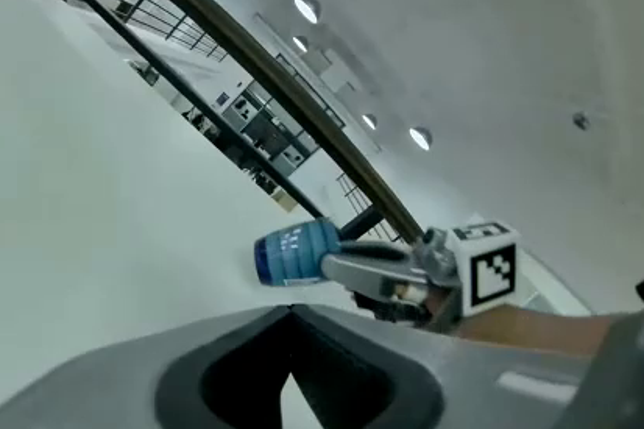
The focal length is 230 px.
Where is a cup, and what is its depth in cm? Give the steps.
Position in the image: (297, 256)
Edge pixels: (254, 265), (342, 244)
Span in the image = sqrt((342 - 254)**2 + (265 - 244)**2) = 90 px
Actual span ~ 10.5 cm
Distance from the camera = focal length * actual span / span in the image = 230 * 10.5 / 90 = 26.8 cm
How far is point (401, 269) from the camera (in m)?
0.210
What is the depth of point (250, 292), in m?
0.313
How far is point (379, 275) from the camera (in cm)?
20.5
